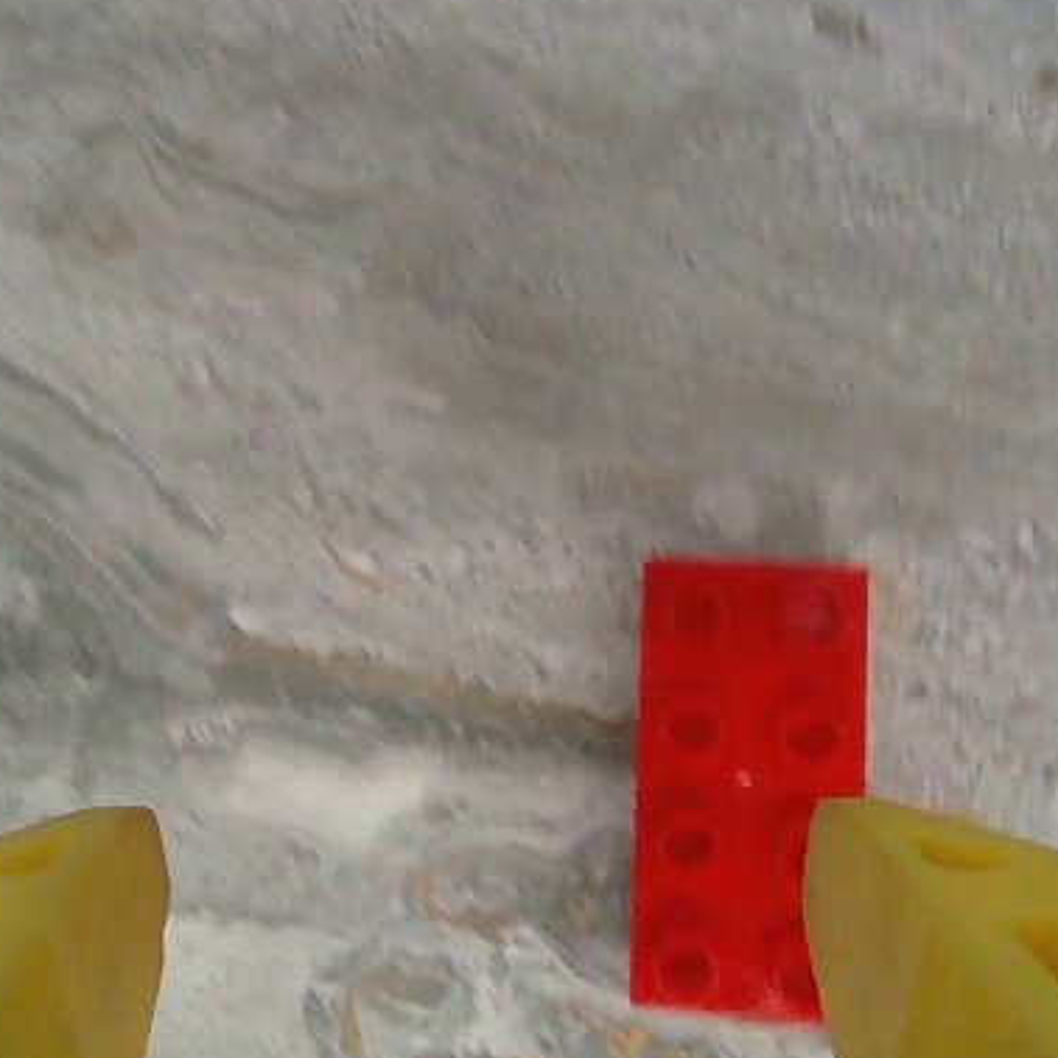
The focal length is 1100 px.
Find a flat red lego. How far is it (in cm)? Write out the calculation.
Location: (751, 782)
Opposite edges: (741, 1018), (758, 565)
Apparent size = sqrt((758 - 741)^2 + (1018 - 565)^2) = 453 px
Actual size: about 6.2 cm
Distance = focal length * actual size / apparent size = 1100 * 6.2 / 453 = 15.1 cm
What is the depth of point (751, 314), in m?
0.179
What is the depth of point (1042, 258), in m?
0.171
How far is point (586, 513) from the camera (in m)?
0.181
